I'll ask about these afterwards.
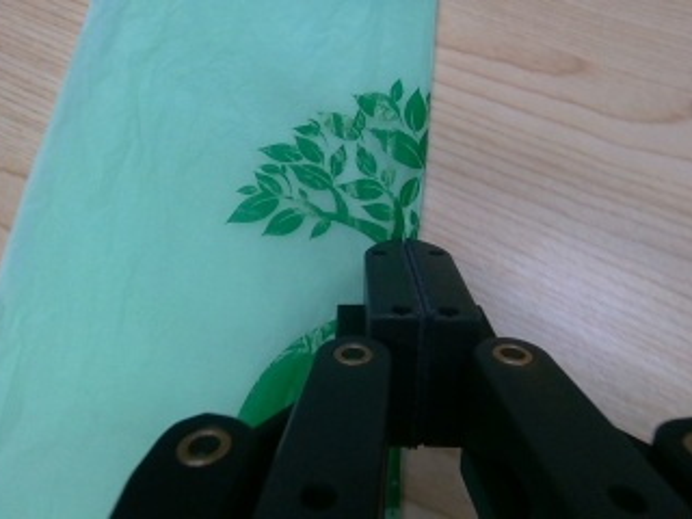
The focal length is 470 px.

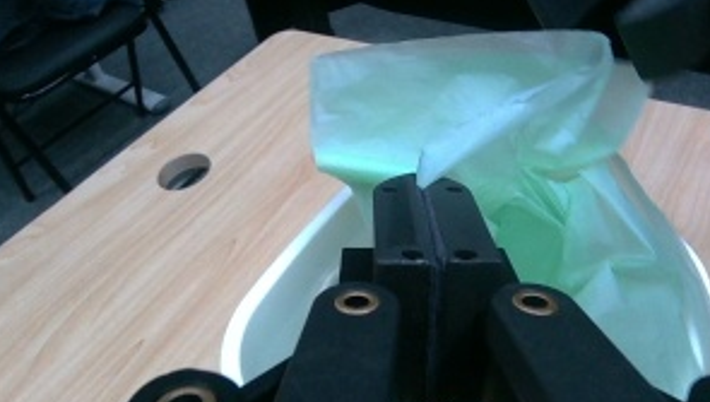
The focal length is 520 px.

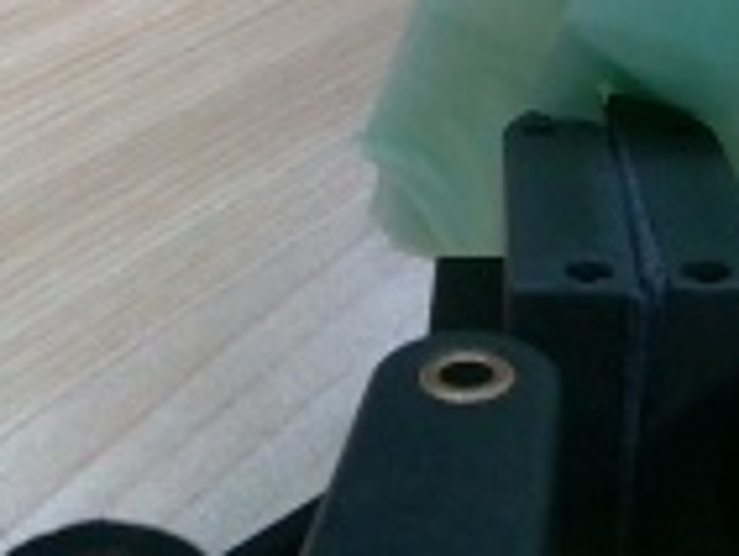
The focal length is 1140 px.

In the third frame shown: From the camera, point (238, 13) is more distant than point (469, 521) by 15.7 cm.
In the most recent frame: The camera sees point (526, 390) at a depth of 7.2 cm.
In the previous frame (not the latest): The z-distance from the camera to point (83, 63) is 112.3 cm.
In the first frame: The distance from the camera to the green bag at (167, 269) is 11.7 cm.
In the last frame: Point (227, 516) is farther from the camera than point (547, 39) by 5.4 cm.
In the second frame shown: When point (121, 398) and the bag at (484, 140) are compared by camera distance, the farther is point (121, 398).
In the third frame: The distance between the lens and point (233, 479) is 16.6 cm.
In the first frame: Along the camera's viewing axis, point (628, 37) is 13.7 cm out.
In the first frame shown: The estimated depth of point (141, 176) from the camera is 12.5 cm.
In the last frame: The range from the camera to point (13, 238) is 19.0 cm.
